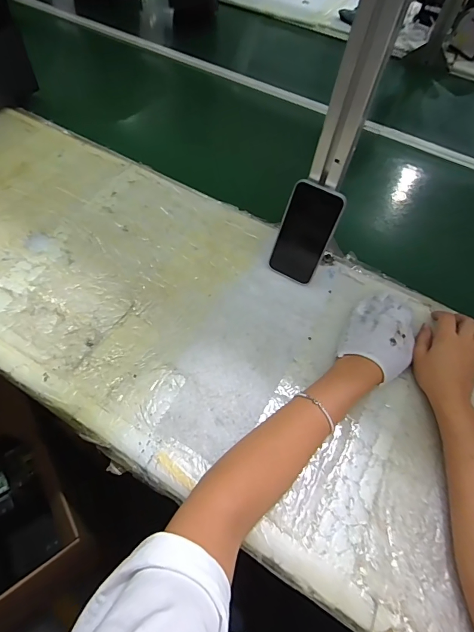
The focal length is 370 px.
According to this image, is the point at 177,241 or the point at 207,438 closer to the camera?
the point at 207,438

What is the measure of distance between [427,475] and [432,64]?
1.096 m

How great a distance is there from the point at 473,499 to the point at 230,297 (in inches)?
14.27

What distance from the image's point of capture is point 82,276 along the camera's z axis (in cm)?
55.2

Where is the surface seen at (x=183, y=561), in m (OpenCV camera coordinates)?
(-0.040, 0.180, 0.288)

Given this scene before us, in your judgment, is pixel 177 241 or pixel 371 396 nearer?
pixel 371 396

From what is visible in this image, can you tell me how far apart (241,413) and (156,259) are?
26.8 centimetres

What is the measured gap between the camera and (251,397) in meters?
0.478

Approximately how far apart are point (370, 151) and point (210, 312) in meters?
0.582

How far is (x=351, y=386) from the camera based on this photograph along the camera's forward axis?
45.6 centimetres

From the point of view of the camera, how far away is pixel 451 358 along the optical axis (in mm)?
476

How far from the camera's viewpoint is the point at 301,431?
40.9 cm

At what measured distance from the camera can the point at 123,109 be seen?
1453 millimetres

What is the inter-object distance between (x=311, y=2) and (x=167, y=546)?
5.124ft

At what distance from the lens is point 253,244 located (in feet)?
1.968

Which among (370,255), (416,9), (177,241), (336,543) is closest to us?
(336,543)

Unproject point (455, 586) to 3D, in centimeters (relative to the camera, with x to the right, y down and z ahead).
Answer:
(21.8, 26.8, 39.2)

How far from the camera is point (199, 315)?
0.530 m

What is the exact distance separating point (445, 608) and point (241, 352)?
1.084ft

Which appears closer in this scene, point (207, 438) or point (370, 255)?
point (207, 438)

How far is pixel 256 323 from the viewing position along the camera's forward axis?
0.532m

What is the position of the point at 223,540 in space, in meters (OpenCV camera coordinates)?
(-0.011, 0.186, 0.324)

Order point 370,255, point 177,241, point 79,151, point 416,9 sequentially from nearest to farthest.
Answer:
point 177,241, point 79,151, point 370,255, point 416,9
